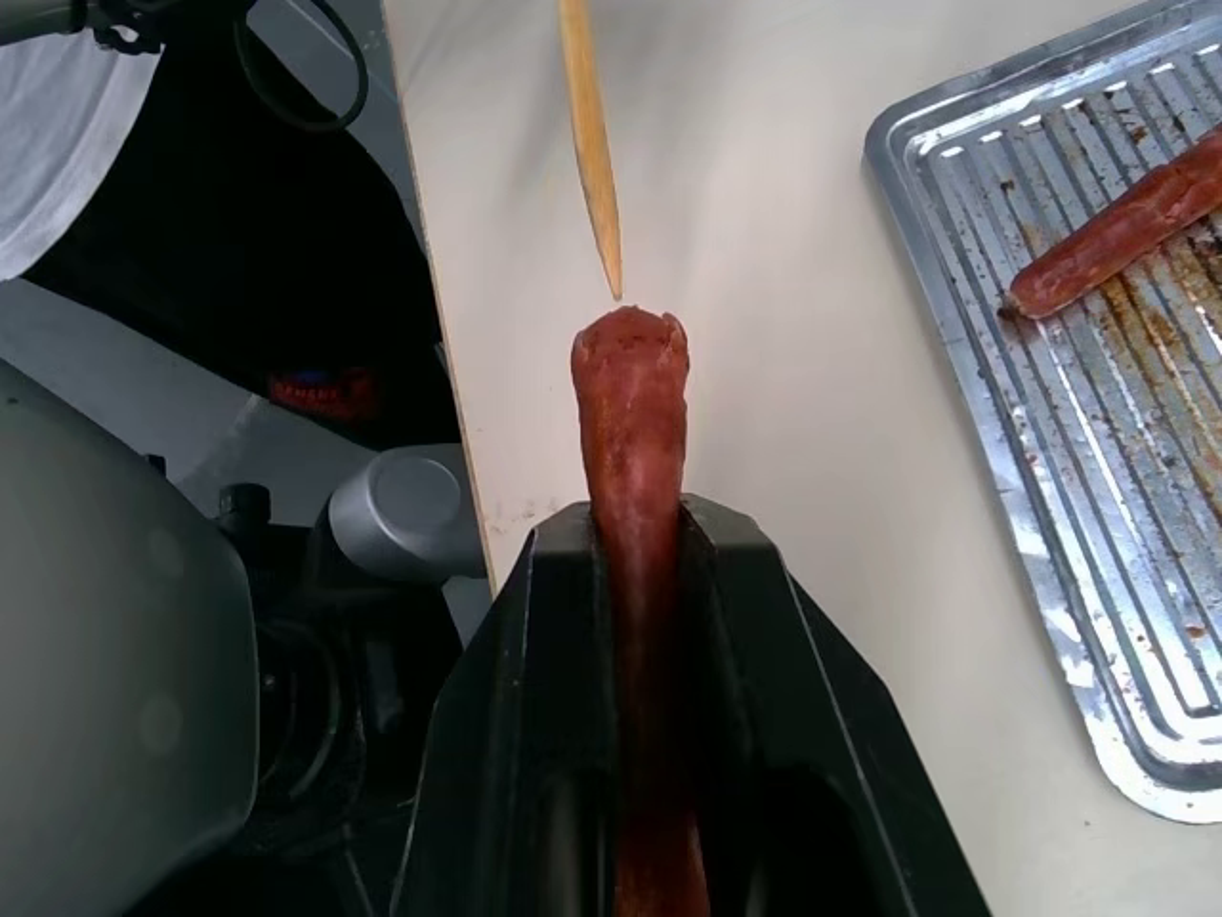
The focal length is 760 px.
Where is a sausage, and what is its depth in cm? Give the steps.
Location: (1180, 190)
Opposite edges: (1108, 206), (1139, 254)
Apparent size = sqrt((1139 - 1108)^2 + (254 - 206)^2) = 57 px
Physical size ≈ 1.6 cm
Depth = focal length * physical size / apparent size = 760 * 1.6 / 57 = 21.3 cm
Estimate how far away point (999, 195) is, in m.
0.239
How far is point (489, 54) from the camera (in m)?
0.373
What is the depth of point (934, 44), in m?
0.275
